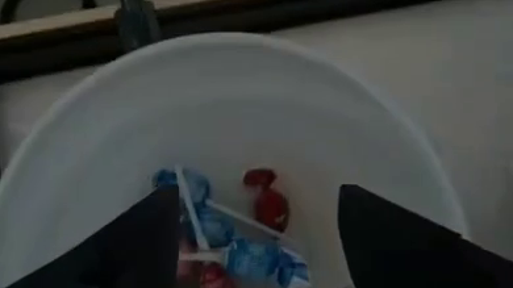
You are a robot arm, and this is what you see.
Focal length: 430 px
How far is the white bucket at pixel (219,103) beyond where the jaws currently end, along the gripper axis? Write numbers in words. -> eight centimetres
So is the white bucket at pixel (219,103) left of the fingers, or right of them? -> left
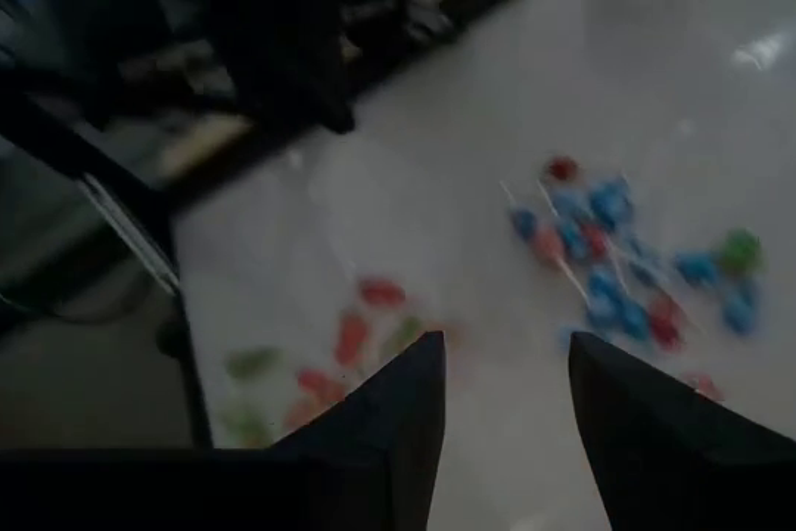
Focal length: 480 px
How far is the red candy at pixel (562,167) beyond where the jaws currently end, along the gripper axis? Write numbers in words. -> thirty-five centimetres
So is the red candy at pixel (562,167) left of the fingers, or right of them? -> right
